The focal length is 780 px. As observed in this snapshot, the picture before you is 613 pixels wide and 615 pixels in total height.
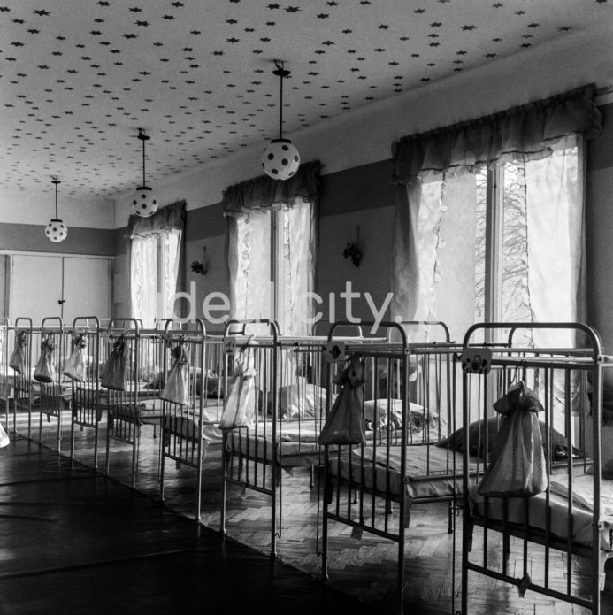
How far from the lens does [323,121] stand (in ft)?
22.3

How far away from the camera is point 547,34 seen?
4715 millimetres

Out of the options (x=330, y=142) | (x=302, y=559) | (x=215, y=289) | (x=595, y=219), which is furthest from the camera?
(x=215, y=289)

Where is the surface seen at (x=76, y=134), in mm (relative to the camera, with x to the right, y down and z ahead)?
(-2183, -1637, 7369)

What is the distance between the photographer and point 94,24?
4646 mm

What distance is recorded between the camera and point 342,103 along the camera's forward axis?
6247 mm

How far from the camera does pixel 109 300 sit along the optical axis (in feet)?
36.2

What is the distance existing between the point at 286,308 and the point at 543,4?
4.03 meters

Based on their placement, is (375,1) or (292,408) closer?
(375,1)

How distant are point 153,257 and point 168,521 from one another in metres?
6.19

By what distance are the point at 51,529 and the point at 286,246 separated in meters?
4.05

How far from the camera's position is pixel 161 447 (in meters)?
4.79

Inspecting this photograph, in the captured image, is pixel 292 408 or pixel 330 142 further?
pixel 330 142

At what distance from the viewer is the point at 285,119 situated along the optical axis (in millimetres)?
6724

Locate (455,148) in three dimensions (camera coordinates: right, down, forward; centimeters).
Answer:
(103, -111, 540)

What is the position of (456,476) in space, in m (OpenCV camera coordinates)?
(0.68, 0.77, 3.52)

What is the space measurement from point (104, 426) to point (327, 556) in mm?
4695

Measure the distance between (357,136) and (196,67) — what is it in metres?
1.64

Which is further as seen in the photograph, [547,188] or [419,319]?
[419,319]

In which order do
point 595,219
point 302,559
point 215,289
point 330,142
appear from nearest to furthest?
point 302,559
point 595,219
point 330,142
point 215,289

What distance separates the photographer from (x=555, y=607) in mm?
3085

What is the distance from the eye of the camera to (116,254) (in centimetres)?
1102

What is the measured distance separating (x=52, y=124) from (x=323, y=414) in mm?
3789
